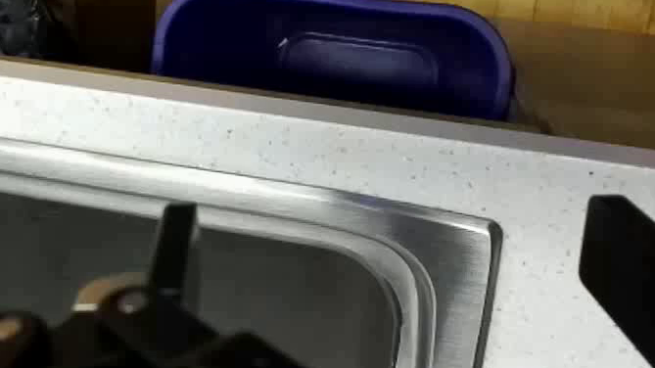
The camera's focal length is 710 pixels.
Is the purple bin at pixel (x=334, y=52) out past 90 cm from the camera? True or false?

true

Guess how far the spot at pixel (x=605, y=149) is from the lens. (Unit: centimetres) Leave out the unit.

41.1

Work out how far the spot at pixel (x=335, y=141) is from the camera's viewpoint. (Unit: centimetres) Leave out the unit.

41.0

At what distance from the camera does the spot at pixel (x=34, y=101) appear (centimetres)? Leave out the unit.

42.5

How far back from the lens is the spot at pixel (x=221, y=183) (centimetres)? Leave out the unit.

42.5

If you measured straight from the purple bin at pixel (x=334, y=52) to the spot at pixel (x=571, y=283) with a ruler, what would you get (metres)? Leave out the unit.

0.762

